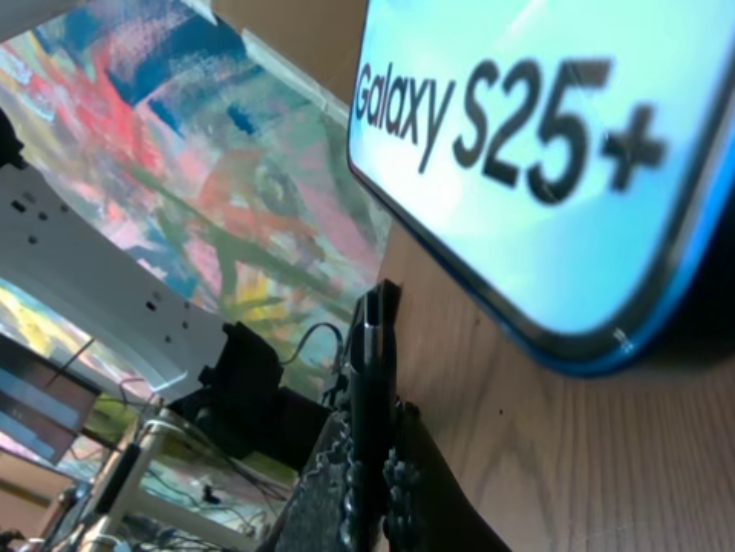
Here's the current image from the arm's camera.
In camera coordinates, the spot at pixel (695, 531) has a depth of 8.0 inches.
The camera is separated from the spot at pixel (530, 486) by 11.2 inches.
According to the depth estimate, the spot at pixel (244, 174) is 39.9 inches from the camera.
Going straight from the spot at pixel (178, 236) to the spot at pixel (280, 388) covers 34.6 inches.
